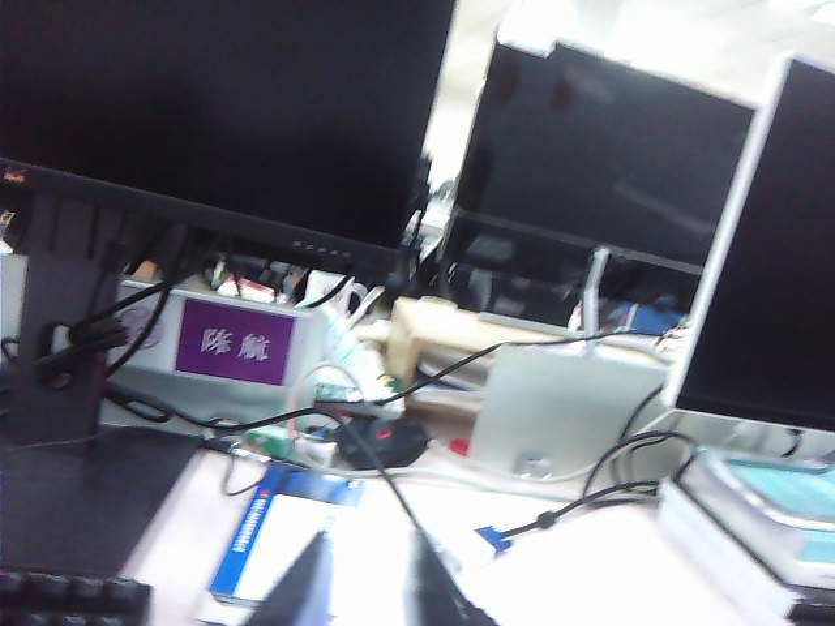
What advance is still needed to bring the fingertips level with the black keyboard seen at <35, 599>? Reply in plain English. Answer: Along where the gripper points, the separation between its tips and the black keyboard seen at <35, 599> is 158 millimeters.
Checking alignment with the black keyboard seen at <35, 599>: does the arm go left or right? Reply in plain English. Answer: Relative to the end effector, the black keyboard seen at <35, 599> falls on the left.
